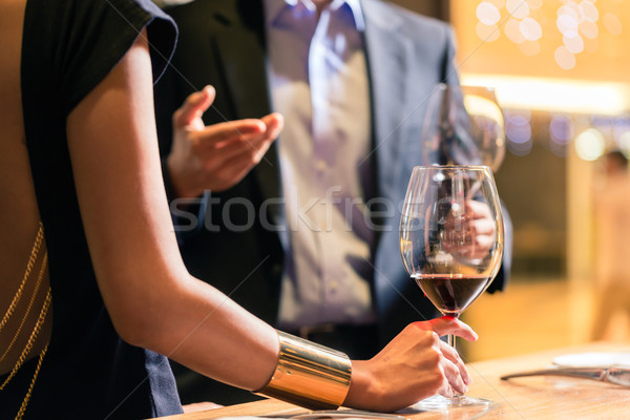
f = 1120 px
- the gold cuff bracelet at (309, 375) span across: 5.5 centimetres
- length (the wine glass at (450, 243)): 21.6 centimetres
- the wine glass at (450, 243) measured width: 9.0 centimetres
- the wine glass at (450, 243) z-depth: 98.8 centimetres
- camera-to-gold cuff bracelet at (309, 375) distance: 98.1 centimetres
